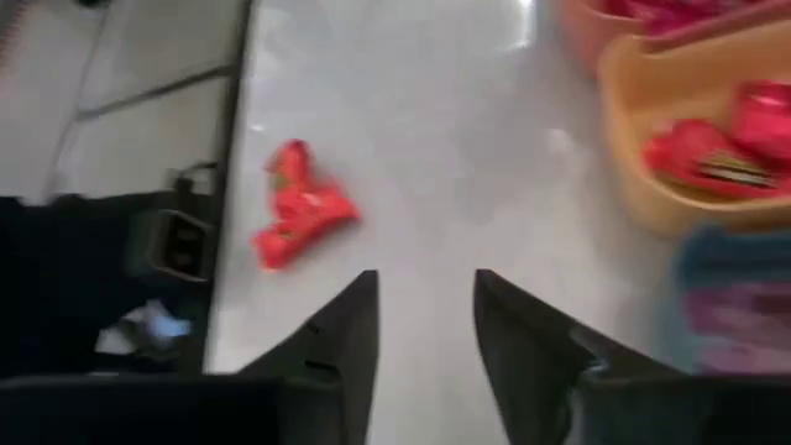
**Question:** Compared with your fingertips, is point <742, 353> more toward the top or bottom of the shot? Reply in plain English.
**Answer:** Point <742, 353> is nearer the bottom of the shot than the fingertips.

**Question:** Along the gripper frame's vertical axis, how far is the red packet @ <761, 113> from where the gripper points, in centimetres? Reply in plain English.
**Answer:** Looks like 3.8 centimetres up.

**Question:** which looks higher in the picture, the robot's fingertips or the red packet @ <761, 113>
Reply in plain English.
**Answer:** In the picture, the red packet @ <761, 113> appears higher than the robot's fingertips.

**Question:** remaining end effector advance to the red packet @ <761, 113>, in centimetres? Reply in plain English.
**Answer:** 9.6 centimetres along the approach axis.

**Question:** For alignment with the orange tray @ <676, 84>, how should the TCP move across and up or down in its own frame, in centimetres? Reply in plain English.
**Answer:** You'd go 15.0 centimetres right and 4.9 centimetres up.

